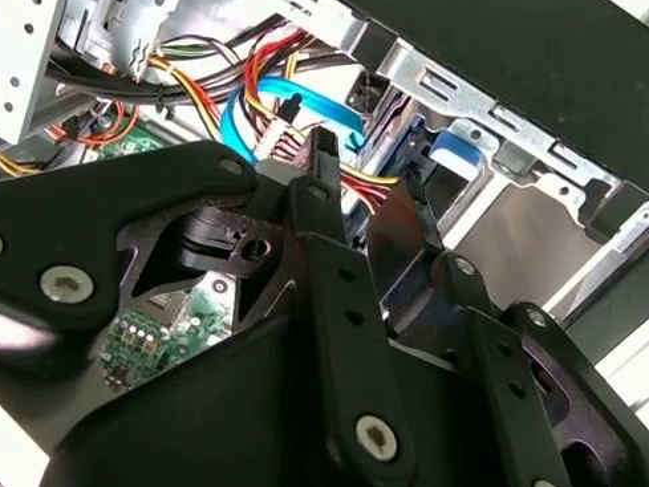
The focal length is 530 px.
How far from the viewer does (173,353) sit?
0.427m

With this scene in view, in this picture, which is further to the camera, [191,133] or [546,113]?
[191,133]

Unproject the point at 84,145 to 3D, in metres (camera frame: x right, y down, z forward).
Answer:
(-0.160, -0.065, 0.346)

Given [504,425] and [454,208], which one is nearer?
[504,425]

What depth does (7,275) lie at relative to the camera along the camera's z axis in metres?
0.066

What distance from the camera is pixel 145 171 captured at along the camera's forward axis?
94 millimetres

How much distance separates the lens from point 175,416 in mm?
65

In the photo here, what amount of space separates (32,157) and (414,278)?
12.99 inches

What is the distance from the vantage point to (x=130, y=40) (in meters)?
0.265

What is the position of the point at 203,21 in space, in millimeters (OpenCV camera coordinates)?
(-73, -134, 309)

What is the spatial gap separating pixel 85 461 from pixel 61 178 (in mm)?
46

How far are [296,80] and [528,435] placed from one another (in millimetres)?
276

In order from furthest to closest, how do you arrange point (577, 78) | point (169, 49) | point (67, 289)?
point (169, 49), point (577, 78), point (67, 289)

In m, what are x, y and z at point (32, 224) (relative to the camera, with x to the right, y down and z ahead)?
(-0.041, -0.003, 0.073)

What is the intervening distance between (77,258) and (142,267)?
2.7 centimetres

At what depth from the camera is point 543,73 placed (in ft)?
0.462

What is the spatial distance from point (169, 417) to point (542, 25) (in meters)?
0.130

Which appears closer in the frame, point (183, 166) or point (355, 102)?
point (183, 166)

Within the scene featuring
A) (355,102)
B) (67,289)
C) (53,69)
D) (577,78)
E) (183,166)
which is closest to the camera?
(67,289)

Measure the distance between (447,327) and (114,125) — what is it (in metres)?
0.277

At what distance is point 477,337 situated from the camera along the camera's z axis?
97 millimetres

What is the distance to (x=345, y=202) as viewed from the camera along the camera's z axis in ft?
0.639

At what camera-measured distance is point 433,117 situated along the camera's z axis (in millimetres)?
174
